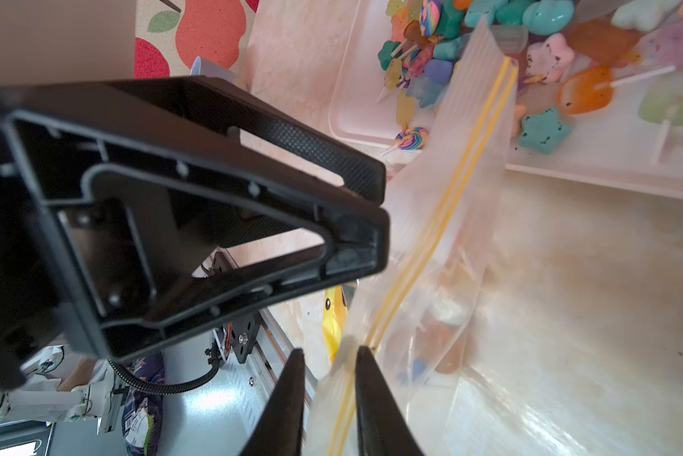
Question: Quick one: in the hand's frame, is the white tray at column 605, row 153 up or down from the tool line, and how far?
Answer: In the gripper's frame, the vertical correction needed to align with the white tray at column 605, row 153 is 0.044 meters up.

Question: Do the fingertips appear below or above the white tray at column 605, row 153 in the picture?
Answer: In the picture, the fingertips are below the white tray at column 605, row 153.

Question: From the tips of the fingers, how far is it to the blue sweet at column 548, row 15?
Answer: From the fingertips, the distance to the blue sweet at column 548, row 15 comes to 0.193 meters.

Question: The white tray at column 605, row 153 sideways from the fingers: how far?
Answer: The lateral shift required before the jaws line up with the white tray is 0.139 meters to the right.

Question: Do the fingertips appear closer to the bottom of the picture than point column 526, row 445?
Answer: No.

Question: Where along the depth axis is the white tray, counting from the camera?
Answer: The white tray has a depth from the camera of 0.143 meters.

